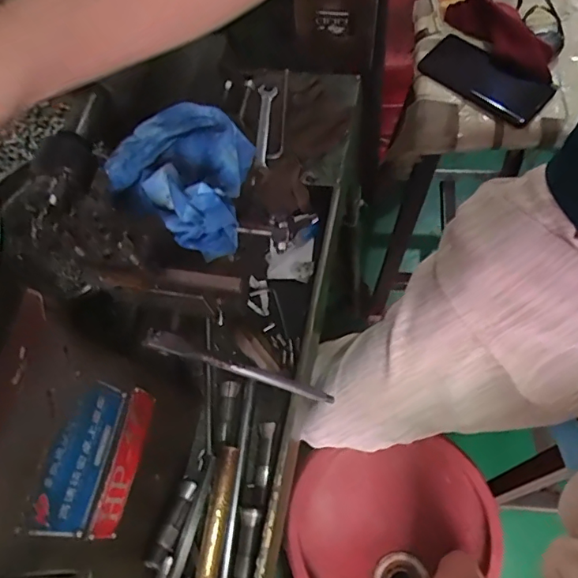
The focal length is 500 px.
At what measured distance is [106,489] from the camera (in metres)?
0.365

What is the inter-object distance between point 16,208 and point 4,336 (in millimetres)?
221

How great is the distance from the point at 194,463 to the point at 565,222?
15.77 inches

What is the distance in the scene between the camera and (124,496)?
1.271ft

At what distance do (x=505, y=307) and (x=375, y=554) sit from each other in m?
0.477

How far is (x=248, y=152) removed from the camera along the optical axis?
38.5 cm

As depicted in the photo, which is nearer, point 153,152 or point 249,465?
point 153,152

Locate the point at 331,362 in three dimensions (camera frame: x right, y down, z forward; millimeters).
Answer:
(52, 91, 620)

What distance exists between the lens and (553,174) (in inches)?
16.72

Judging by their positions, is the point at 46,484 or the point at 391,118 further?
the point at 391,118

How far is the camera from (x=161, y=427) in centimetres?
47.0

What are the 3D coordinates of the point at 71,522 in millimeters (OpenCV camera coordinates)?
(-144, 154, 330)

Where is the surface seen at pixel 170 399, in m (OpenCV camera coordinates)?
(-0.113, 0.105, 0.476)

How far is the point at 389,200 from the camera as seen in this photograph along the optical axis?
133.8 centimetres

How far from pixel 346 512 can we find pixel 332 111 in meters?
0.554

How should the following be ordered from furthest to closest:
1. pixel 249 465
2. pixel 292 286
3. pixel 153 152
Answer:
pixel 292 286 → pixel 249 465 → pixel 153 152

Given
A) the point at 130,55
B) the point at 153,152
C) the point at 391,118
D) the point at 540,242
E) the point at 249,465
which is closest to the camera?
the point at 130,55

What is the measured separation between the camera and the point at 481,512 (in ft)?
2.347

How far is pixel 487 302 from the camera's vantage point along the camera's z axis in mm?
427

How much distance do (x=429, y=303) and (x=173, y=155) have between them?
26.5 cm

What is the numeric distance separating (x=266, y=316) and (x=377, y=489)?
351 millimetres

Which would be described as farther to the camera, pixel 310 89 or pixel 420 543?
pixel 420 543

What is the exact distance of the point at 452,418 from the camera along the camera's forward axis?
0.499 metres
